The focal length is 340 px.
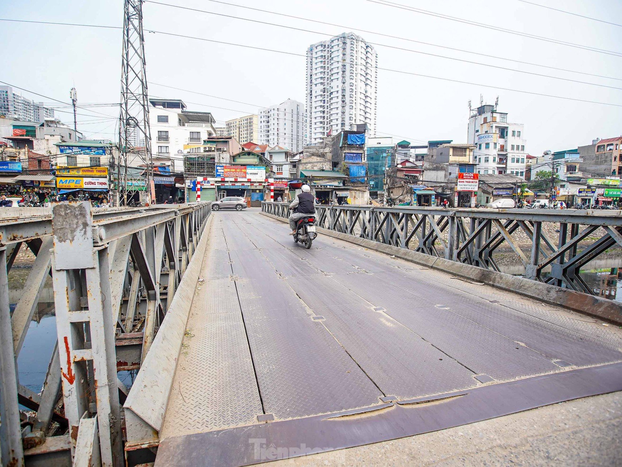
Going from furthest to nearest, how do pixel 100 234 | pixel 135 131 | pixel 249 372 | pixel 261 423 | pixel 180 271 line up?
pixel 135 131 > pixel 180 271 > pixel 249 372 > pixel 261 423 > pixel 100 234

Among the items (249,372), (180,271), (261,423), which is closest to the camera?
(261,423)

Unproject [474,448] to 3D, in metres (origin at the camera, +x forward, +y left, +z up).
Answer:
(2.10, -0.98, -1.29)

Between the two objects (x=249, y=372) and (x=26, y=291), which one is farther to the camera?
(x=249, y=372)

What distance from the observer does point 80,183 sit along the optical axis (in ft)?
108

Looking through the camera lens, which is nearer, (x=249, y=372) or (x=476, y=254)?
(x=249, y=372)

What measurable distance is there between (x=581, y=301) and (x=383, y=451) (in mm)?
3640

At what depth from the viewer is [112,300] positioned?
2.19m

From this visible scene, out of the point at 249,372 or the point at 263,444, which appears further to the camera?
the point at 249,372

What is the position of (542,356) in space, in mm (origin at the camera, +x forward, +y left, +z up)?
(3179, -2084, -1106)

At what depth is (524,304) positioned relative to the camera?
4.59 m

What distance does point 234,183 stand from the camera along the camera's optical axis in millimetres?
43067

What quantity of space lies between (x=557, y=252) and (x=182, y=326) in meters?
4.87

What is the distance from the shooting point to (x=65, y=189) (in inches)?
1287

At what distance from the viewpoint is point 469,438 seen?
2172 mm

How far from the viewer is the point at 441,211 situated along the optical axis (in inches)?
273

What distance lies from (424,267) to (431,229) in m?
1.01

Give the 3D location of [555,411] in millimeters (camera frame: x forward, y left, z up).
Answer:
(2421, -1676, -1223)

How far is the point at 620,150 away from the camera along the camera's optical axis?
58730mm

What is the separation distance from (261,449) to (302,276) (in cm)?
417

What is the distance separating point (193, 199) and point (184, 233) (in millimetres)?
38598

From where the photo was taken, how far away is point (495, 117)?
60.4 m

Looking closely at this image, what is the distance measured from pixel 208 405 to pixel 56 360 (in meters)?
1.05
